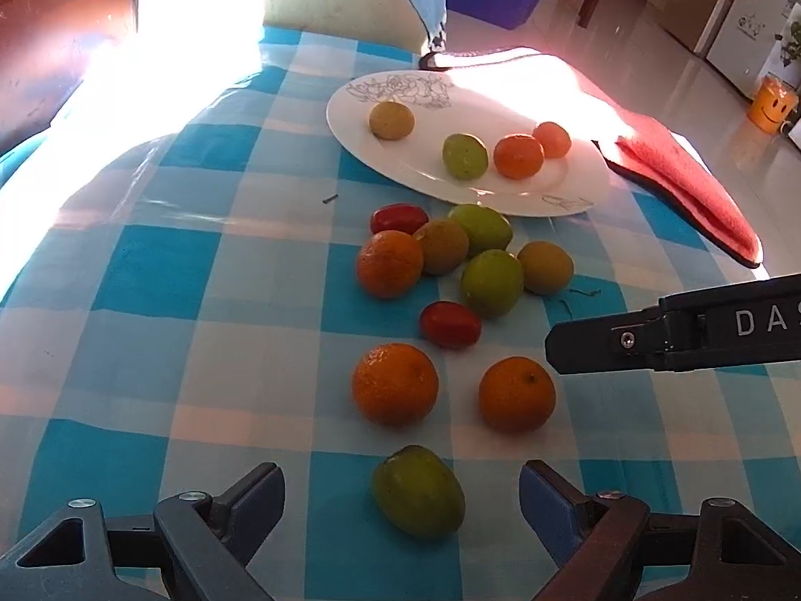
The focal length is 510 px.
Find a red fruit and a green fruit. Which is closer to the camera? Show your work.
Red fruit: pixel (449, 324), depth ≈ 22.4 cm
Green fruit: pixel (417, 492), depth ≈ 15.8 cm
Comparison: 15.8 < 22.4
Closer to the camera: green fruit
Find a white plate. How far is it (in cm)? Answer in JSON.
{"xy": [363, 104], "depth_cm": 34.1}
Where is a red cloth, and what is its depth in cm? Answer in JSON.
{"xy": [682, 179], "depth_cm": 34.7}
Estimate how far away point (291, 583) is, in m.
0.16
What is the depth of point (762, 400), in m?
0.26
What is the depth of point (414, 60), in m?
0.45
